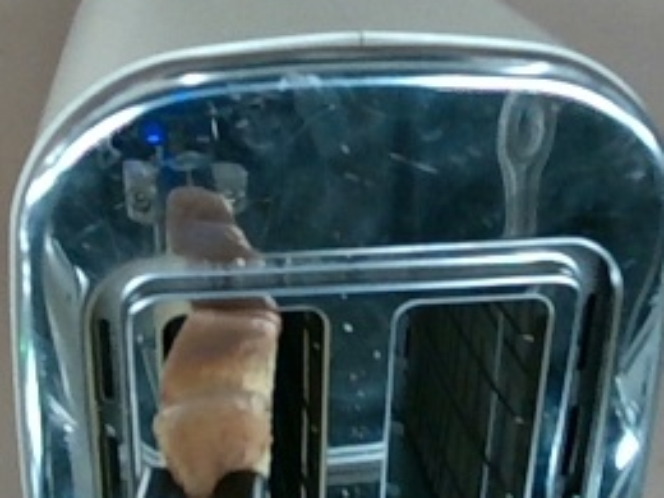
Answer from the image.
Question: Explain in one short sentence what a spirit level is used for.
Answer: A spirit level shows whether a surface is perfectly horizontal or vertical.

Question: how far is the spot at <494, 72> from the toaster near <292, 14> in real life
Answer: 5.0 cm.

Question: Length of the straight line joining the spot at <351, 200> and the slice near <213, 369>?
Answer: 6.2 cm.

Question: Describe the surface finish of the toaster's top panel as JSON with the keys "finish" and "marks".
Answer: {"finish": "shiny, mirror-like metal", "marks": "small specks and smudges"}

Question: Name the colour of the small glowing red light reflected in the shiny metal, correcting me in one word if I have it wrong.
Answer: Blue

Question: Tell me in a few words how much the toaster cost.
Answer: Can't tell from the photo

